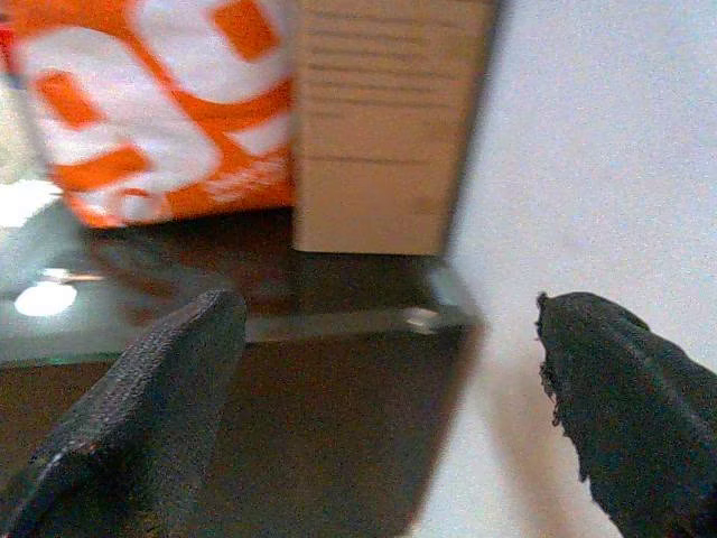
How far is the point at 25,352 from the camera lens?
407 mm

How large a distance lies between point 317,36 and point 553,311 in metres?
0.385

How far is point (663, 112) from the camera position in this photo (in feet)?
0.849

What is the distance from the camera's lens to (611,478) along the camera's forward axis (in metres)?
0.076

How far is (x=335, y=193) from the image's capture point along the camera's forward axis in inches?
19.88

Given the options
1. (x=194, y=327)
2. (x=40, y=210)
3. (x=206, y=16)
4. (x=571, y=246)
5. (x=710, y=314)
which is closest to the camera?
(x=194, y=327)

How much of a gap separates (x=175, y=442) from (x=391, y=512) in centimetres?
80.4

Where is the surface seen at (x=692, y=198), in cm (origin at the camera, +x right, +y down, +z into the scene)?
(18.3, -3.6, 24.5)

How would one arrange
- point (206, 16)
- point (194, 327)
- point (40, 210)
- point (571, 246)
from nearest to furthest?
point (194, 327)
point (571, 246)
point (206, 16)
point (40, 210)

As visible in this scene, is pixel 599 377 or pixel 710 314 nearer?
pixel 599 377

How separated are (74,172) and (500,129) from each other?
47.4cm

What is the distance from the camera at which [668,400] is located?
0.065 meters

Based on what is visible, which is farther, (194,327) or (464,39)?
(464,39)

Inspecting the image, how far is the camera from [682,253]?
25.2cm

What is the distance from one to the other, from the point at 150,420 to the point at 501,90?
44.0 cm

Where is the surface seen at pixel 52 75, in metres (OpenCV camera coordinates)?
(-0.316, -0.196, 0.465)

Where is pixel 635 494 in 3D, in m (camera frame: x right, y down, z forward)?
(0.043, 0.036, 0.070)

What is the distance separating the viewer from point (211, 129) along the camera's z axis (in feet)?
1.674

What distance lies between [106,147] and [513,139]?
43.2 centimetres

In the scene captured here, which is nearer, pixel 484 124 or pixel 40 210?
pixel 484 124

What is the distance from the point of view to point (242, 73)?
0.485 metres

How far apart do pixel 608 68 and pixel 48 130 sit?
0.549 meters

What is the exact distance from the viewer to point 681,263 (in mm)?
254
